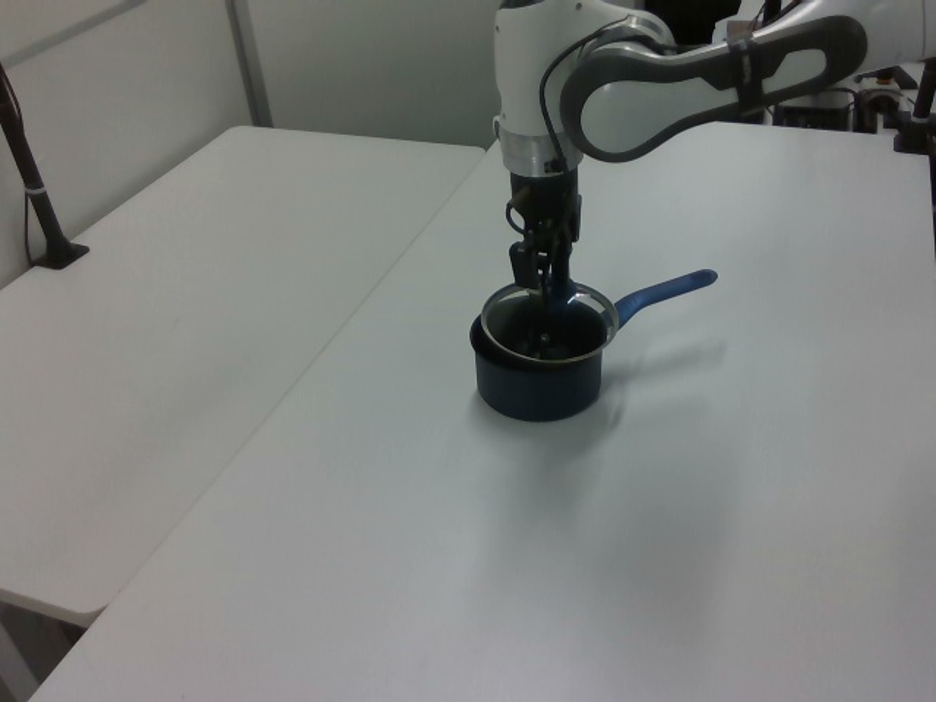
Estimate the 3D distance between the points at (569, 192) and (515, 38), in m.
0.180
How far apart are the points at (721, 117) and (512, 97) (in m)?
0.211
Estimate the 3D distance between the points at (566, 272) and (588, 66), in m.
0.338
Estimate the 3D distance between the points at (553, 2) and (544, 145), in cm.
13.9
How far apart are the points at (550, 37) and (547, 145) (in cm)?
10.9
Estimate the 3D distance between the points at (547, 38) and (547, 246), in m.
0.239
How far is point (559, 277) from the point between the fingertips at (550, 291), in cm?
2.8
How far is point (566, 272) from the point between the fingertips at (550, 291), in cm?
3.2
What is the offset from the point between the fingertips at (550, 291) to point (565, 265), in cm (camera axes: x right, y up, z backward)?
1.8, 3.2, -0.1
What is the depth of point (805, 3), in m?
0.758
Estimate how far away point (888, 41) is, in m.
0.757
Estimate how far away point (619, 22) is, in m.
0.842
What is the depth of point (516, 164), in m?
0.932
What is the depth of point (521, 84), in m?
0.870
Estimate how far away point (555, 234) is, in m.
0.994
